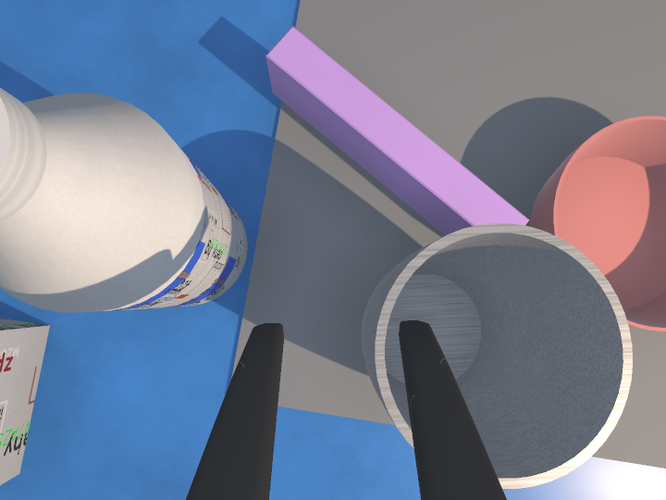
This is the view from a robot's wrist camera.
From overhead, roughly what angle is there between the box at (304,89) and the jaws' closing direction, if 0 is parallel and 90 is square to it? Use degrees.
41

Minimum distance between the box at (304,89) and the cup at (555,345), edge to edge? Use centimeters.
0.9

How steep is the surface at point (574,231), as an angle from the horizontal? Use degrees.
0

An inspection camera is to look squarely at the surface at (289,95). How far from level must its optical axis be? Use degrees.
0

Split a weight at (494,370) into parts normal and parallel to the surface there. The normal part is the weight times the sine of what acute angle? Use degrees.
7

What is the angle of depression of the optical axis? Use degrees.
84

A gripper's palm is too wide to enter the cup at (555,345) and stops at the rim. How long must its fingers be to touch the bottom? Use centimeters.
11.7

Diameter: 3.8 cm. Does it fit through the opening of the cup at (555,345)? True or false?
True.

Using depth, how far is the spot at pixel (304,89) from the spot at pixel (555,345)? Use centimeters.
16.6

